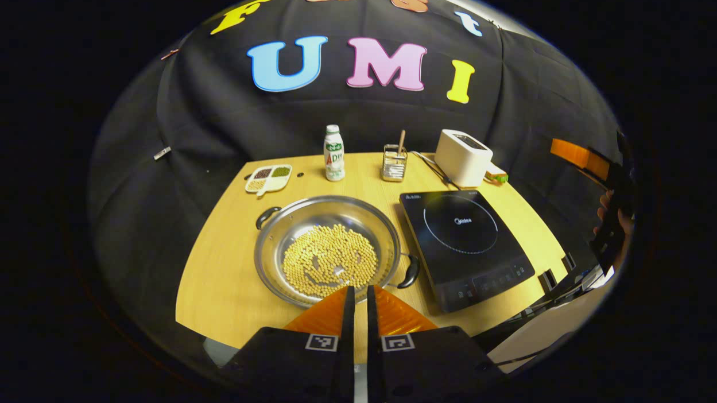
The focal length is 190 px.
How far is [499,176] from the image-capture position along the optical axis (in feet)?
1.863

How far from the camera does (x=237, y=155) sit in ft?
2.295

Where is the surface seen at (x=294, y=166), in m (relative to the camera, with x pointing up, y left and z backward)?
(0.165, 0.262, -0.711)

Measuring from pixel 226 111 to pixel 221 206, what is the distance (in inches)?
18.50

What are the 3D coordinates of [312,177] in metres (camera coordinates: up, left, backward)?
(0.098, 0.167, -0.641)

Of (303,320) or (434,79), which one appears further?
(434,79)

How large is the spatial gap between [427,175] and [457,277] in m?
0.476

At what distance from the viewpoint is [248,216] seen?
1.561 ft

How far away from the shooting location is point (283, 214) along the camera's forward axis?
1.159 feet

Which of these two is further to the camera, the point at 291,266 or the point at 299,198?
the point at 299,198

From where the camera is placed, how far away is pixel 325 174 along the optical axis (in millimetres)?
658

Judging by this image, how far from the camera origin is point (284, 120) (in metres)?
0.669

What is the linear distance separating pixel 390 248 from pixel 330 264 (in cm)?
11.8

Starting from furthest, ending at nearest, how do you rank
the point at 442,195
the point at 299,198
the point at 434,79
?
the point at 434,79 > the point at 299,198 > the point at 442,195

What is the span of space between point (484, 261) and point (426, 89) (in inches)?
32.68

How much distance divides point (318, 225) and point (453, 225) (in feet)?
0.998

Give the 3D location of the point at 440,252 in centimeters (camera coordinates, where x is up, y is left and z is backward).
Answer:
(-11.3, -16.0, -32.4)

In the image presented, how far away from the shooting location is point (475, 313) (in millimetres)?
245

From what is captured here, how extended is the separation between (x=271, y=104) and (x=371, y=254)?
2.427 ft

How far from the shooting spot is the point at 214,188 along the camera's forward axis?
2.457ft

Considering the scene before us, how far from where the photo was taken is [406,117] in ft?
2.500

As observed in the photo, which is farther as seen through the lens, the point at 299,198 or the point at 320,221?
the point at 299,198

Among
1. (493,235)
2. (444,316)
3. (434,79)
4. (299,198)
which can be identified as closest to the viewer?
(444,316)
